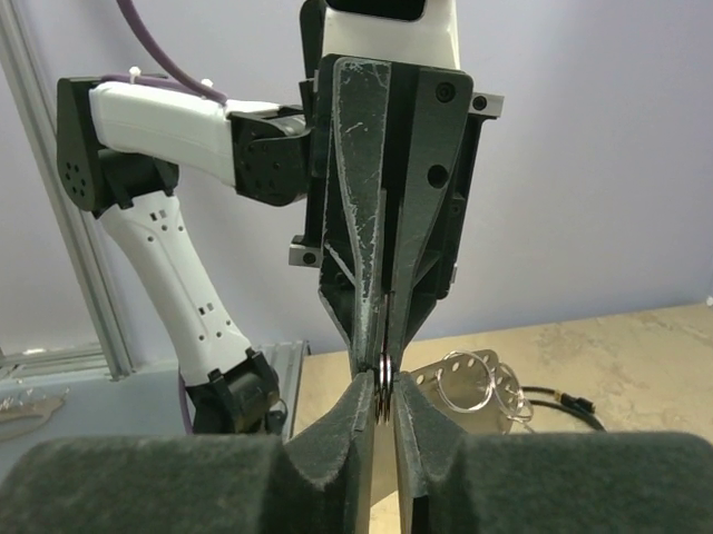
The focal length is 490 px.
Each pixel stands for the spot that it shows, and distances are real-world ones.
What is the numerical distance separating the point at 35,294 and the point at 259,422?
1.879ft

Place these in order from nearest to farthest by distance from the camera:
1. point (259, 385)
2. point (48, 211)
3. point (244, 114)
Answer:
point (244, 114)
point (259, 385)
point (48, 211)

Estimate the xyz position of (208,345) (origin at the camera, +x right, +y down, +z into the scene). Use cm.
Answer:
(-15.0, 8.1, 50.4)

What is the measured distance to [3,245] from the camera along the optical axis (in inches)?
33.04

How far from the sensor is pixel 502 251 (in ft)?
2.607

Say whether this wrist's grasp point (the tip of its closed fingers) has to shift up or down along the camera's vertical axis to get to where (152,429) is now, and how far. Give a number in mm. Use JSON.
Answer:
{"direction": "down", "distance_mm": 196}

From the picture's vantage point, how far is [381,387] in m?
0.152

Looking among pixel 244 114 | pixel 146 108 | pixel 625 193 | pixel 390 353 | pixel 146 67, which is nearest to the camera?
pixel 390 353

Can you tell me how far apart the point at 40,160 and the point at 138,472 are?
0.799m

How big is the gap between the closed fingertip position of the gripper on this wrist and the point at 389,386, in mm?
11

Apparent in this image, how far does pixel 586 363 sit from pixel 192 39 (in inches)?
28.50

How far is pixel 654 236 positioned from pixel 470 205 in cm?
33.4

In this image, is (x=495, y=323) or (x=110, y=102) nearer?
(x=110, y=102)

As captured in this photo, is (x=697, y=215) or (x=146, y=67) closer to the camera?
(x=146, y=67)

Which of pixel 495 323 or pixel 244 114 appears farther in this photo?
pixel 495 323

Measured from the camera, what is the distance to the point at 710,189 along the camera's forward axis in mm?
768

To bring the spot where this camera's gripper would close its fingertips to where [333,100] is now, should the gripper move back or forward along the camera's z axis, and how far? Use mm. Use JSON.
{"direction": "forward", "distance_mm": 38}

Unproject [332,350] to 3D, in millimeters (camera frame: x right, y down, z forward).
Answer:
(-40, 148, 852)

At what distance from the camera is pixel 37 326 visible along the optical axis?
897 mm

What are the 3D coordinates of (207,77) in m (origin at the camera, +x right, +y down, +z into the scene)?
(-0.206, -0.265, 0.693)

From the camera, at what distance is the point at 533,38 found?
68.0 centimetres

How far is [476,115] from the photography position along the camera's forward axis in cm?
20.1

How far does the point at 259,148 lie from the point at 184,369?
0.937 feet

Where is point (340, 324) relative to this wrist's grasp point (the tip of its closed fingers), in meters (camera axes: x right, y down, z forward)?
(-0.015, -0.005, 0.049)

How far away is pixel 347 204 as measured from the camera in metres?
0.176

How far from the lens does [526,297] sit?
826 millimetres

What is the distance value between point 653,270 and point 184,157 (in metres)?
0.792
